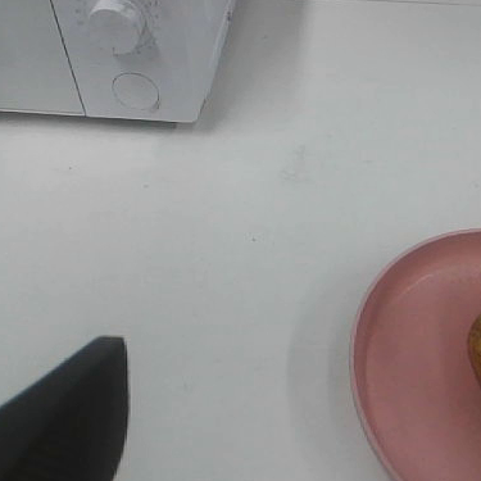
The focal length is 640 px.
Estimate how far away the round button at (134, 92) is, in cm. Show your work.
Physical size: about 3.5 cm
Edge pixels: (113, 92), (158, 92)
Apparent size = 158 - 113 = 45 px
Depth = focal length * physical size / apparent size = 640 * 3.5 / 45 = 49.8 cm
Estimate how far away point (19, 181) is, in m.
0.489
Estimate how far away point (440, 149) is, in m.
0.521
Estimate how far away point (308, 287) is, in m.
0.423
